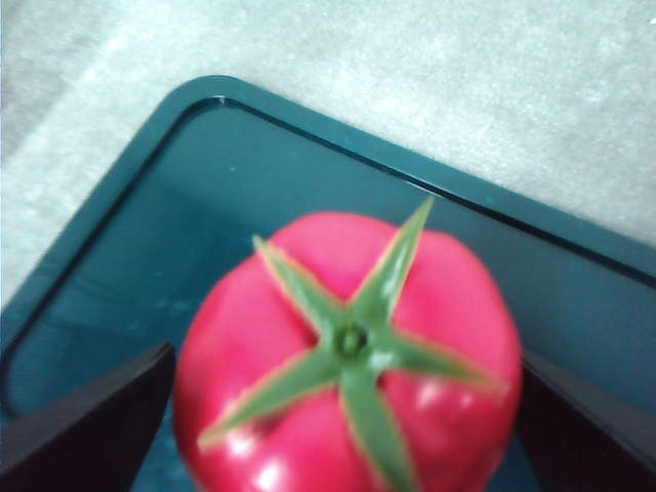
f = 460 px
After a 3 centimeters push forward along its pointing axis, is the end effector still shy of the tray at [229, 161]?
Yes

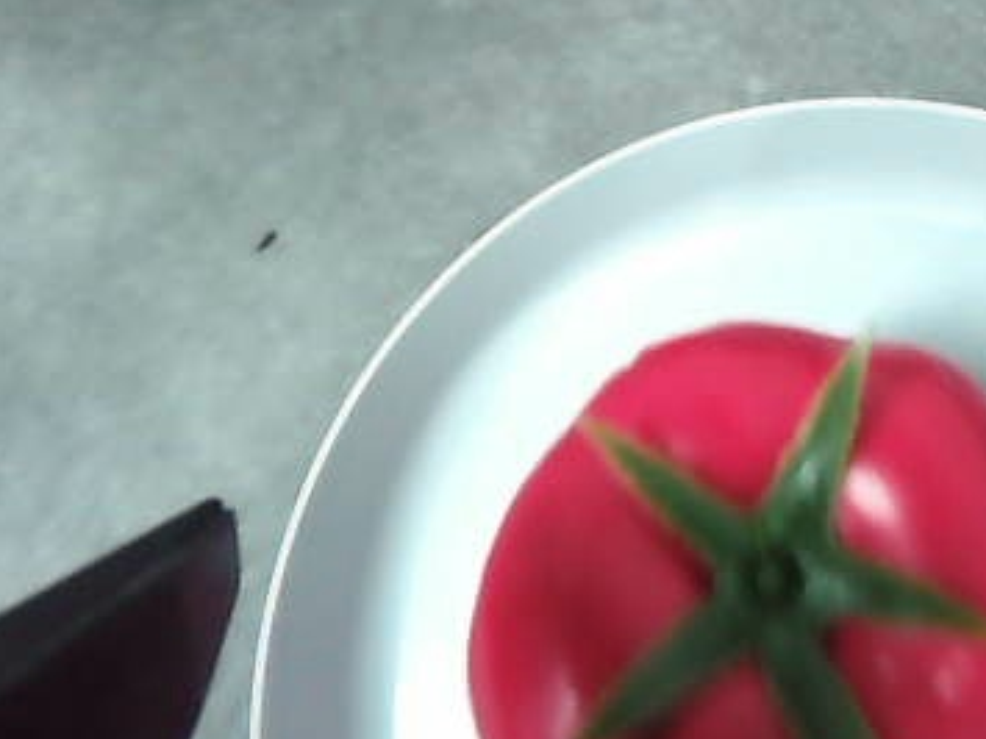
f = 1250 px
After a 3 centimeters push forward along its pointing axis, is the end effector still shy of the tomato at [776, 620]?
No

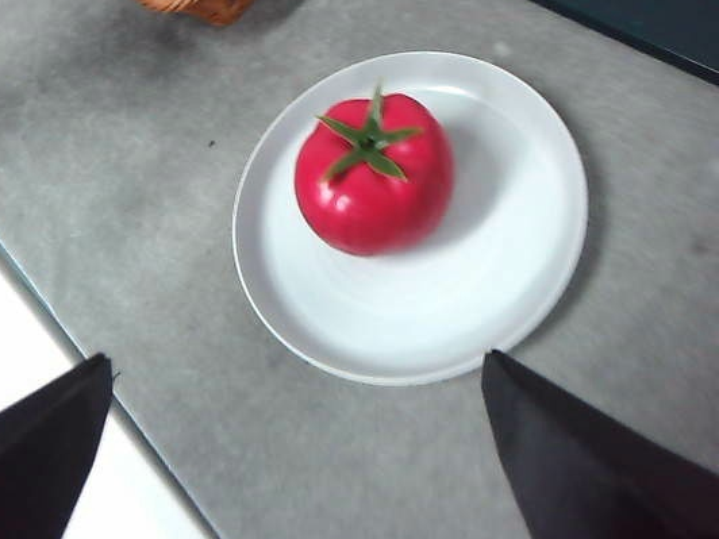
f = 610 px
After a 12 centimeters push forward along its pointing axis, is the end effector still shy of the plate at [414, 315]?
Yes

